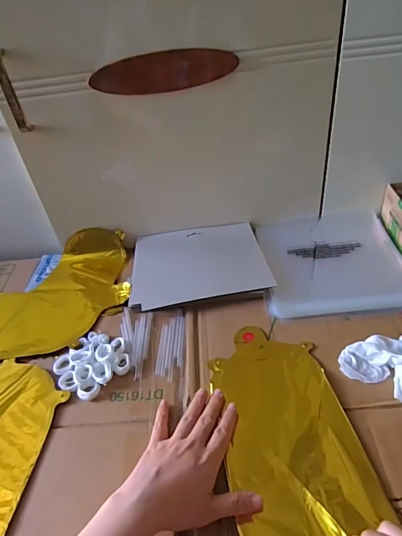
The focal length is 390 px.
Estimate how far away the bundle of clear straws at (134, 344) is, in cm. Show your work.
Edges: (143, 313), (134, 380)
Real span ≈ 9.0 cm
Span in the image = √((143 - 134)² + (380 - 313)²) = 68 px
Depth = focal length × real span / span in the image = 390 × 9.0 / 68 = 51.6 cm
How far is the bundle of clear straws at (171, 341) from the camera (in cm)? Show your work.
Edges: (179, 310), (168, 380)
Real span ≈ 9.3 cm
Span in the image = √((179 - 168)² + (380 - 310)²) = 71 px
Depth = focal length × real span / span in the image = 390 × 9.3 / 71 = 51.1 cm
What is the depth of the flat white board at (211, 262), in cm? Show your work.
Edges: (129, 300), (273, 275)
Real span ≈ 23.1 cm
Span in the image = √((273 - 129)² + (300 - 275)²) = 146 px
Depth = focal length × real span / span in the image = 390 × 23.1 / 146 = 61.7 cm
